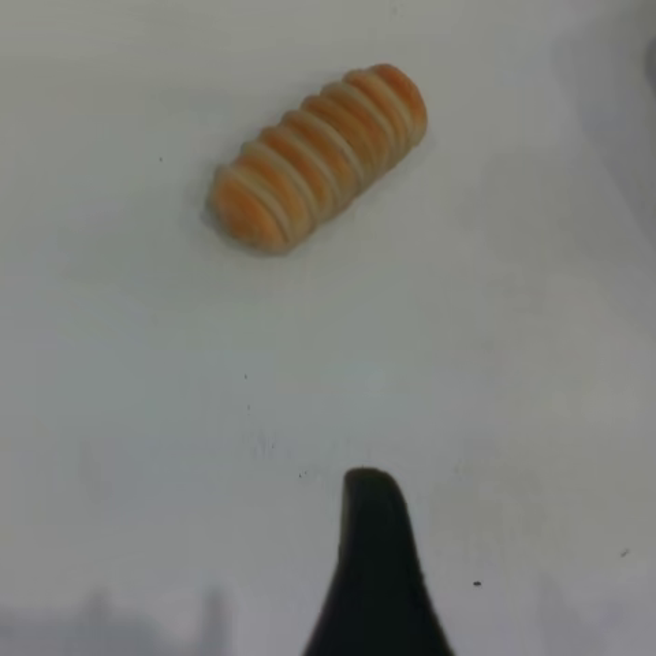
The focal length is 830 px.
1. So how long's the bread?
5.7 inches
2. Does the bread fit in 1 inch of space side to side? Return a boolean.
false
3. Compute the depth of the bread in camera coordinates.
18.3 inches
